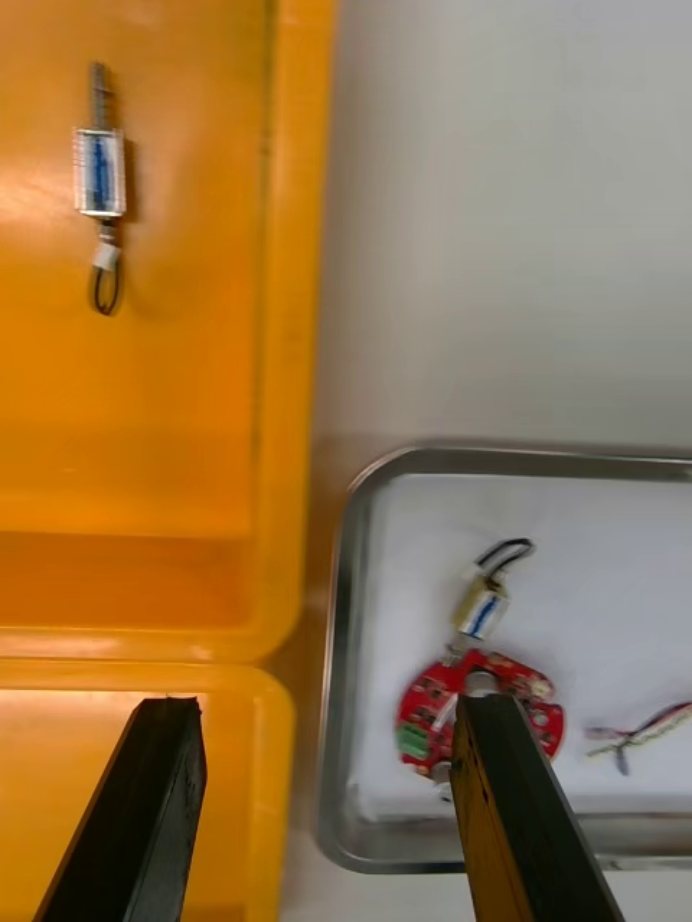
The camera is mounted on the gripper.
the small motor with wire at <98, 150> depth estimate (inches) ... 8
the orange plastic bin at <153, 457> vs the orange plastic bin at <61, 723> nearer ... orange plastic bin at <153, 457>
